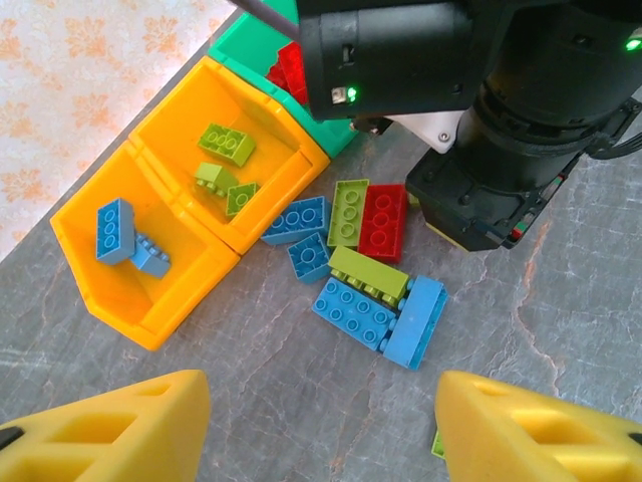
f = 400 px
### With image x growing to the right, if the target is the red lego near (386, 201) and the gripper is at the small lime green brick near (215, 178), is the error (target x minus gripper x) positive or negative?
positive

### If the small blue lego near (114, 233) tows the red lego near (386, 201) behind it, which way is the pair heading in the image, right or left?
left

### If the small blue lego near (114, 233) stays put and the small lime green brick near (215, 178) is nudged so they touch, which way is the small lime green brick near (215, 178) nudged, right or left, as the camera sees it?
left

